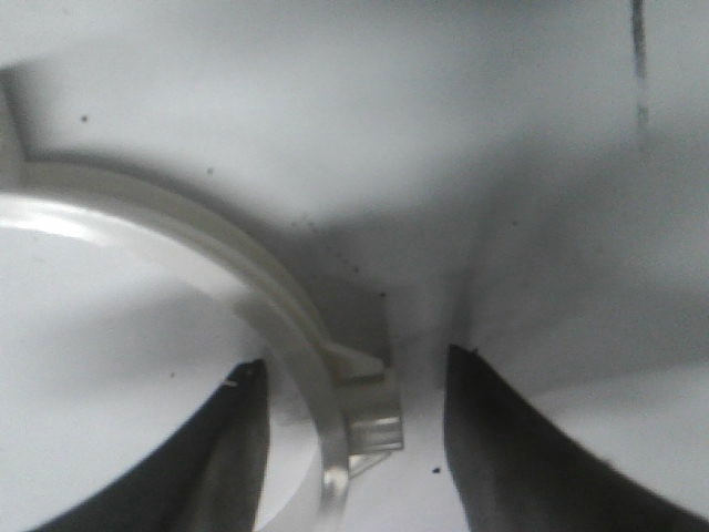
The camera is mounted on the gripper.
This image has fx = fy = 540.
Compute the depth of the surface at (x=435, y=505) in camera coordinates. In camera coordinates, the surface at (x=435, y=505) has a depth of 14.5 cm.
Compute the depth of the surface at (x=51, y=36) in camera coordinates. In camera coordinates, the surface at (x=51, y=36) has a depth of 9.6 cm.
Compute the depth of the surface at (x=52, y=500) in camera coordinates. In camera coordinates, the surface at (x=52, y=500) has a depth of 13.5 cm.
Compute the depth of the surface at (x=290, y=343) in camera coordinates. In camera coordinates, the surface at (x=290, y=343) has a depth of 10.8 cm.
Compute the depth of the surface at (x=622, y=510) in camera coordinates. In camera coordinates, the surface at (x=622, y=510) has a depth of 6.3 cm.
